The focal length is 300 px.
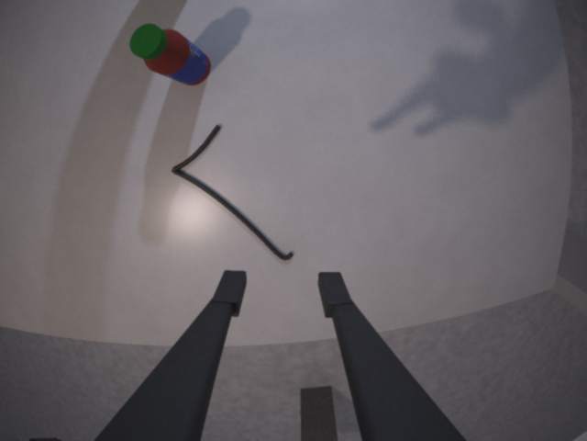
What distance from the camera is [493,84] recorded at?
30.7 cm

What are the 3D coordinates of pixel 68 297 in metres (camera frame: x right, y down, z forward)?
(-0.396, 0.135, 0.405)

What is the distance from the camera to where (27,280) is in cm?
40.0

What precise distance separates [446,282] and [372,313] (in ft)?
0.39

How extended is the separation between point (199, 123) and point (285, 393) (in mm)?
1567

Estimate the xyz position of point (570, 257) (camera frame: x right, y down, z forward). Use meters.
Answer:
(1.139, 0.153, 0.833)

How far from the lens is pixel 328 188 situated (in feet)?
1.15

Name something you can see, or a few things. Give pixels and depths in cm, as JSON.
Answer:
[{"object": "bottle", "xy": [170, 54], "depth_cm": 21.4}]

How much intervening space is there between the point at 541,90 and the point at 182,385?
1.714 feet

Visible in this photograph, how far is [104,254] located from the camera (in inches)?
14.94

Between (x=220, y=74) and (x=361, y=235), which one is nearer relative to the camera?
(x=220, y=74)

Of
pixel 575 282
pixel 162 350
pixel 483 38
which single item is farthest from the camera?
pixel 162 350

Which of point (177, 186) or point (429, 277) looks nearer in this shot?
point (177, 186)

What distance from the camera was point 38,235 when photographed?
37.3cm

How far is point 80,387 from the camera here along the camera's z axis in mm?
1550

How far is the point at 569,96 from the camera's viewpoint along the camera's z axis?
301 mm

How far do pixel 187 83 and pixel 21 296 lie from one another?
1.797 ft

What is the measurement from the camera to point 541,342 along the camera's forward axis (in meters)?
1.42
